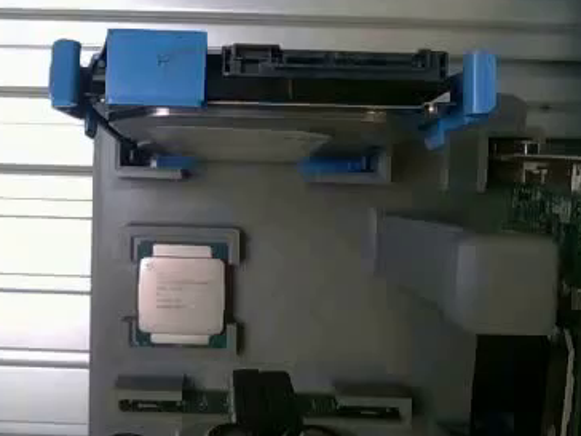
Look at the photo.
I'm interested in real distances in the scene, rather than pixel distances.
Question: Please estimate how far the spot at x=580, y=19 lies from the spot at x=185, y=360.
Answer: Taking depth into account, the spot at x=580, y=19 and the spot at x=185, y=360 are 26.5 cm apart.

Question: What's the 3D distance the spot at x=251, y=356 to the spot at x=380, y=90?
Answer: The actual distance between the spot at x=251, y=356 and the spot at x=380, y=90 is close to 18.8 cm.

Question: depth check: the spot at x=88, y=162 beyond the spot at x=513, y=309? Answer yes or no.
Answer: Yes.

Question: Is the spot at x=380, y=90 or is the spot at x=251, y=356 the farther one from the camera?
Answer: Comparing how far the spot at x=380, y=90 and the spot at x=251, y=356 are from the camera, the farther is the spot at x=251, y=356.

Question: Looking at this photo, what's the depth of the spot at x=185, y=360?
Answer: The range from the camera to the spot at x=185, y=360 is 31.9 cm.

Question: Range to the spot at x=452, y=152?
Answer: The camera sees the spot at x=452, y=152 at a depth of 32.3 cm.

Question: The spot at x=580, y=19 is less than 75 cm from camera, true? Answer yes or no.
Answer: Yes.

